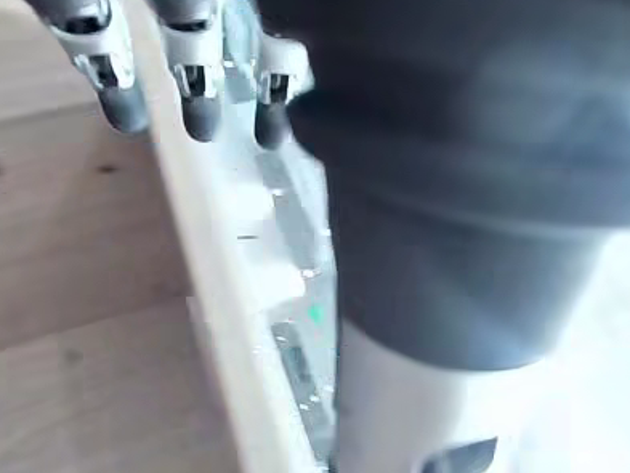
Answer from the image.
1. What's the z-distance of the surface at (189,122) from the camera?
15 cm
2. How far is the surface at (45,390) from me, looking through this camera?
46 cm
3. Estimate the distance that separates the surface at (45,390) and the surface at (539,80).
53 cm
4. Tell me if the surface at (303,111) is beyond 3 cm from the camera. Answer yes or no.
yes
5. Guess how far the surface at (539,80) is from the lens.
5 cm
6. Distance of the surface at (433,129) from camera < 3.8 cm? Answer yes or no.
no
